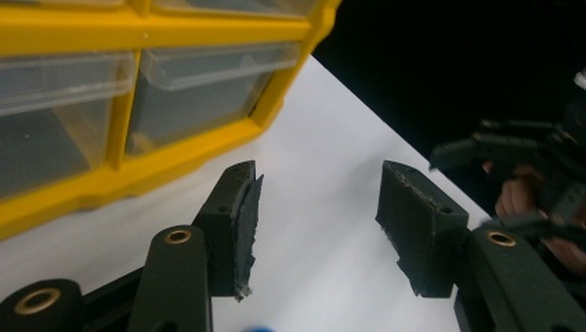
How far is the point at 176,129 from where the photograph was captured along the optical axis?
195 millimetres

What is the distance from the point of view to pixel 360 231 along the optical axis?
278mm

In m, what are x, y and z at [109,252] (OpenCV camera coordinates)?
(-0.103, 0.049, 0.168)

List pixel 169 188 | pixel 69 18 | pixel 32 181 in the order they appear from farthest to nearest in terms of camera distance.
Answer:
pixel 169 188
pixel 32 181
pixel 69 18

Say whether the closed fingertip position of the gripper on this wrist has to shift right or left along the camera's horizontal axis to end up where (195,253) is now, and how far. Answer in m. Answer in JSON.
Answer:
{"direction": "left", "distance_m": 0.030}

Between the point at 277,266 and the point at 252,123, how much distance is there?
120mm

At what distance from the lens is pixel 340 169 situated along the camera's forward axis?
32.4 centimetres

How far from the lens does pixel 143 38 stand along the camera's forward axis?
11.7cm

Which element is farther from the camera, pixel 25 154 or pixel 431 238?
pixel 25 154

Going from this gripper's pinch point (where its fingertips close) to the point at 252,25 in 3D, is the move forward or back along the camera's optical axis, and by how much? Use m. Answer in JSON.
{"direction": "forward", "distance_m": 0.046}

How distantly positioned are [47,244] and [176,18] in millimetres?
134

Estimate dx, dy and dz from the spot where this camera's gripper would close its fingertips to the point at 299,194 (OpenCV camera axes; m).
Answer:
(-0.004, 0.018, 0.156)

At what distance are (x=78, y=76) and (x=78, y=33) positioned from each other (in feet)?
0.053

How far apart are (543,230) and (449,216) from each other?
0.630 feet

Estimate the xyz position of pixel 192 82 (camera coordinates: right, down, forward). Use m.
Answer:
(-0.049, -0.041, 0.147)

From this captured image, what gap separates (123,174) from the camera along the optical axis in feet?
0.574

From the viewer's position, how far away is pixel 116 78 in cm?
11.7

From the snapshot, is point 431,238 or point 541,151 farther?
point 541,151

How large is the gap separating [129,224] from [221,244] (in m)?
0.137

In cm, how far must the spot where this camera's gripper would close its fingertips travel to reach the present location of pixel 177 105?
11.0

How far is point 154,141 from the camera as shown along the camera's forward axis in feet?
0.613

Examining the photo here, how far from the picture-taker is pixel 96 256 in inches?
6.44

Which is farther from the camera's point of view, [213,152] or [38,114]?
[213,152]

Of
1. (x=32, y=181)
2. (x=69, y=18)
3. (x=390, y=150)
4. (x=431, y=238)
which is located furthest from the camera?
(x=390, y=150)

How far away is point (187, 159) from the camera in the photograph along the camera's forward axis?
0.207 m

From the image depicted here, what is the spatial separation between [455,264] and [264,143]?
23.0cm

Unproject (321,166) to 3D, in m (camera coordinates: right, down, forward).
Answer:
(0.029, 0.000, 0.310)
